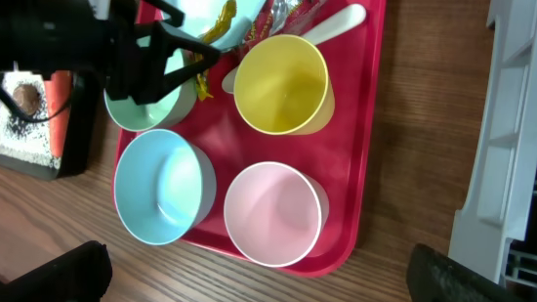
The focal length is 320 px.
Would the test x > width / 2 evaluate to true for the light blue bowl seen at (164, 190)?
No.
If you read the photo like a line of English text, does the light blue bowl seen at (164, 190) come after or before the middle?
Before.
